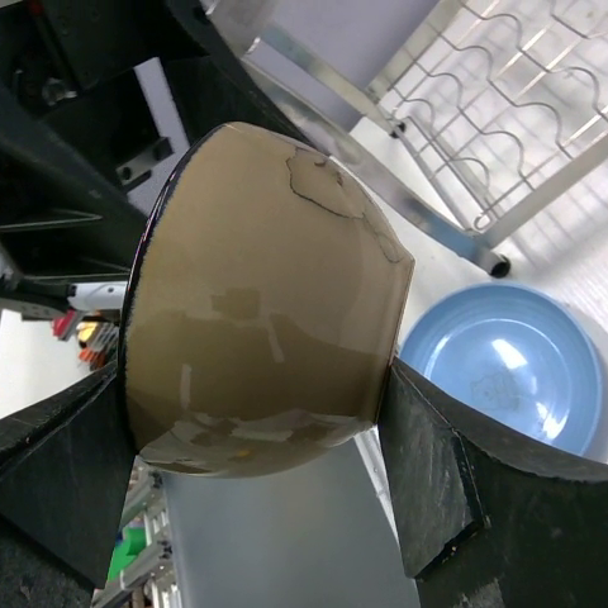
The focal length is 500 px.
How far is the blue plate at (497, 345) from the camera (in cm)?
46.1
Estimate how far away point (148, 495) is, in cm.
90.0
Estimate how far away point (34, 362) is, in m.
2.798
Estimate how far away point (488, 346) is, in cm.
48.5
